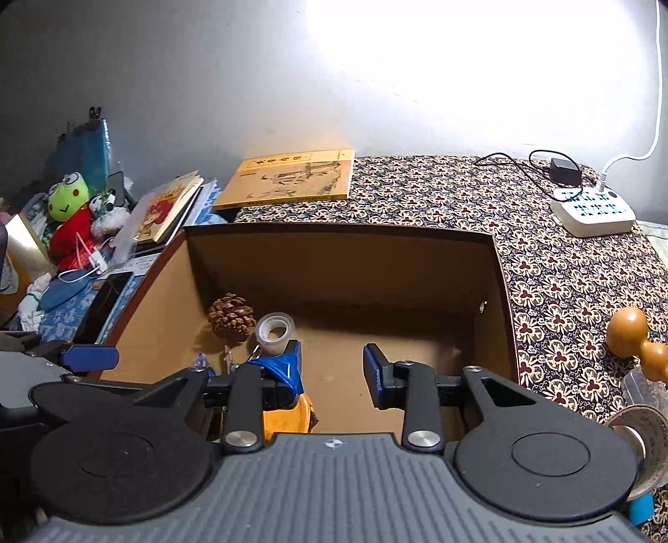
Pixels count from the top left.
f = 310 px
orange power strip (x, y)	no orange power strip visible
the white power strip camera range	349 mm
true distance pixel (205,23) to pixel (434,246)	587 mm
pixel (136,219) depth	529 mm
